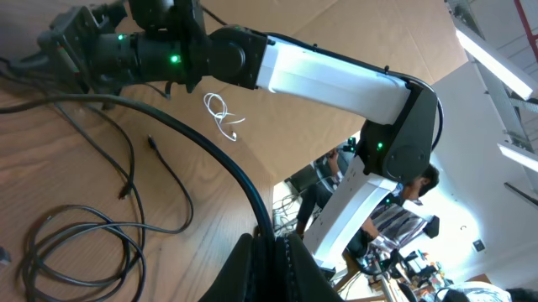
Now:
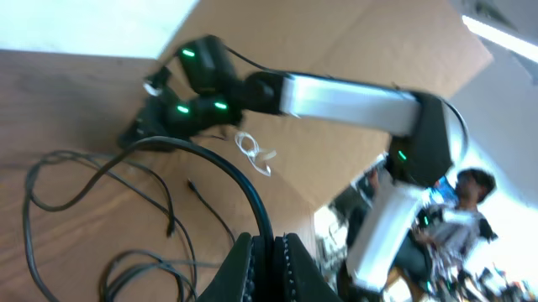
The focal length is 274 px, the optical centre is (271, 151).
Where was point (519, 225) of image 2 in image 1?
[445, 217]
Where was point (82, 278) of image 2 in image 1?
[3, 232]
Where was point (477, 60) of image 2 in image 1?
[454, 60]
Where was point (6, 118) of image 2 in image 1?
out of view
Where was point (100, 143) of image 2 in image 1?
hidden
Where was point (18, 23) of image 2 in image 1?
out of view
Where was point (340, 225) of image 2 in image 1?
[293, 200]
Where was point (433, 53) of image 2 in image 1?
[416, 44]
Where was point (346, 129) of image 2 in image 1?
[319, 107]
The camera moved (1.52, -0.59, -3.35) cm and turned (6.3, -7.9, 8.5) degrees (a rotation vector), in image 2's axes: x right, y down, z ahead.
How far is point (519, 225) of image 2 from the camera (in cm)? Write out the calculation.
Match in image 1: (445, 217)
Lens distortion: small
Without the rotation = (445, 217) rotated by (-6.3, 7.9, -8.5) degrees = (522, 225)
Shift in x = 522 - 519 = 3 px, too small to triangulate
Depth ≈ 335.0 cm
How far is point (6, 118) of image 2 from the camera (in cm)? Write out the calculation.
Match in image 1: out of view, so can't triangulate
Depth ≈ 39.7 cm
